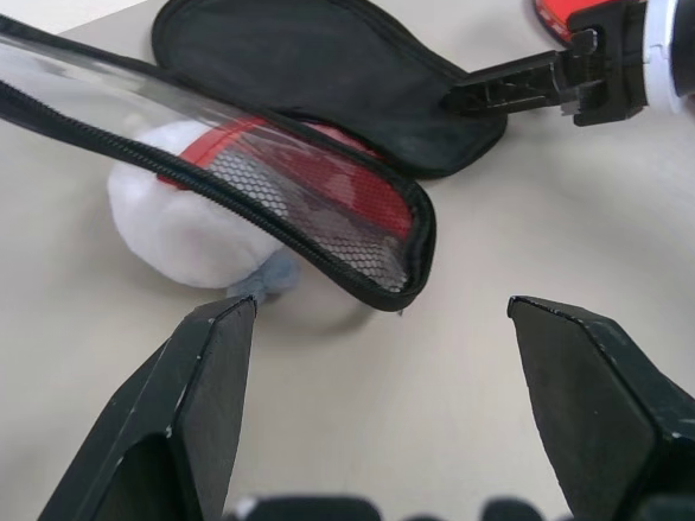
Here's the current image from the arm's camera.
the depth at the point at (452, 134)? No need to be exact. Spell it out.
Eleven inches.

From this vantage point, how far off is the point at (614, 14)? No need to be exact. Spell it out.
Nine inches.

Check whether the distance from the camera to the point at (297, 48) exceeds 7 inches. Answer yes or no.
Yes.

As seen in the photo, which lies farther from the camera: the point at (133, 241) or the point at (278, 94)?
The point at (278, 94).

